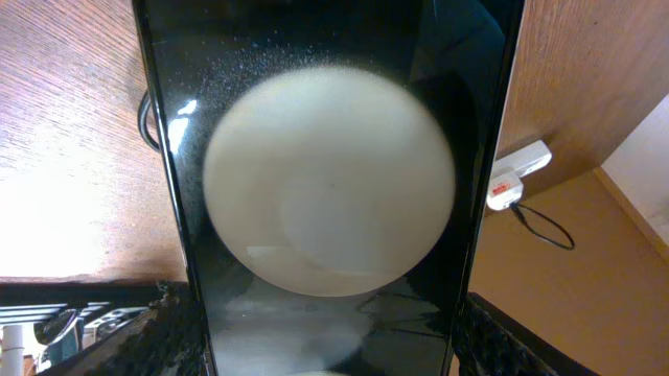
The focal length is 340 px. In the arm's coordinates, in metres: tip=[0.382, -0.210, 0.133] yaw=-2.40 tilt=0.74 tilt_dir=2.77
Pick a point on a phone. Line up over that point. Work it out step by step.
Phone: pixel (220, 45)
Where the gripper would land: (331, 308)
Offset right in the image ≈ -0.005 m
Offset up in the image ≈ 0.054 m
Image right, in the arm's axes = (cos(yaw), sin(yaw)) = (cos(-2.40), sin(-2.40)) = (-0.737, -0.675)
Image up, in the arm's axes = (-sin(yaw), cos(yaw)) = (0.675, -0.737)
Move = offset right × image right + offset up × image up = -0.005 × (-0.737, -0.675) + 0.054 × (0.675, -0.737) = (0.040, -0.036) m
Goal = tip + move = (0.382, -0.210) + (0.040, -0.036) = (0.422, -0.246) m
Length of the move = √(0.040² + (-0.036)²) = 0.054 m
Lined up before moving (within 0.02 m)? 0.054 ≥ 0.02, so no
